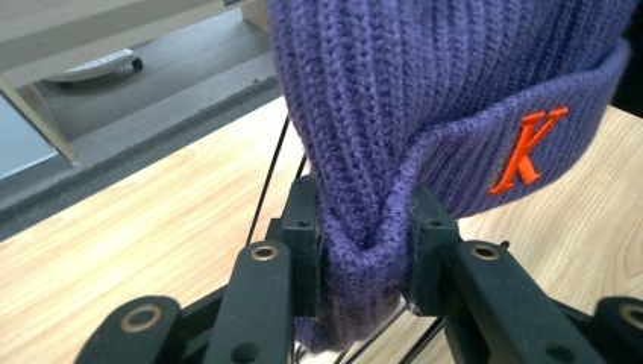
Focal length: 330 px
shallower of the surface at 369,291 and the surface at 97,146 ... The surface at 369,291.
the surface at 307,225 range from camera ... 7.9 centimetres.
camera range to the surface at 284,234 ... 7.7 centimetres.
